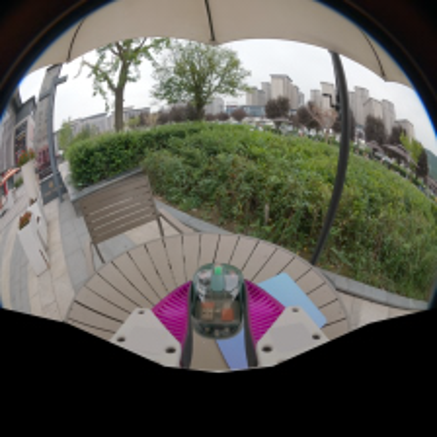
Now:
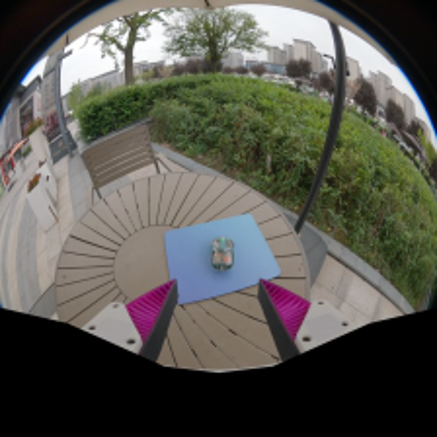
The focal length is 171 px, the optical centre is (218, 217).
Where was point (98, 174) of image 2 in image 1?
[96, 228]
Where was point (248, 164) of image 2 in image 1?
[246, 216]
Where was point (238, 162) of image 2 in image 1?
[236, 215]
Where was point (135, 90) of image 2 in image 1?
[126, 137]
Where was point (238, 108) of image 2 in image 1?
[232, 158]
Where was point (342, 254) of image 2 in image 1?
[349, 286]
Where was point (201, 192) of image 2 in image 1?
[229, 254]
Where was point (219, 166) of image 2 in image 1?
[216, 220]
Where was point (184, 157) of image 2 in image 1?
[179, 211]
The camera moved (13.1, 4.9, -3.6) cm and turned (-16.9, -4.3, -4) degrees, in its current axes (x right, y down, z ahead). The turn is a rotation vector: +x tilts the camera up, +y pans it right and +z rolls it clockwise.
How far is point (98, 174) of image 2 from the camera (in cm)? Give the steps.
Same point in image 1: (96, 228)
Lens distortion: too large to triangulate
Depth by eye ≈ 89.7 cm
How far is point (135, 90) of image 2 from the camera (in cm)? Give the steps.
Same point in image 1: (126, 137)
Lens distortion: too large to triangulate
Depth by eye ≈ 228.1 cm
